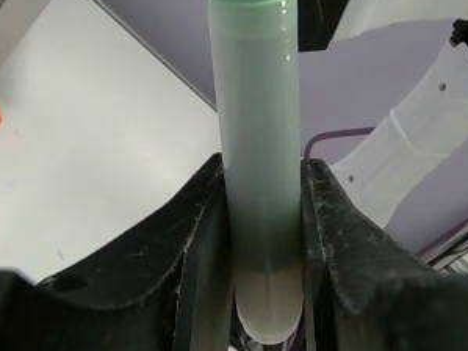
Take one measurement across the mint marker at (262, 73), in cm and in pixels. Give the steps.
Real span ≈ 1.3 cm
Endpoints: (215, 76), (297, 72)
Span in pixels = √((297 - 215)² + (76 - 72)²) = 82 px
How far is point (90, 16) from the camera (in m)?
0.76
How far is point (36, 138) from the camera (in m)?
0.55
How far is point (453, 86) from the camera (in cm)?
47.1
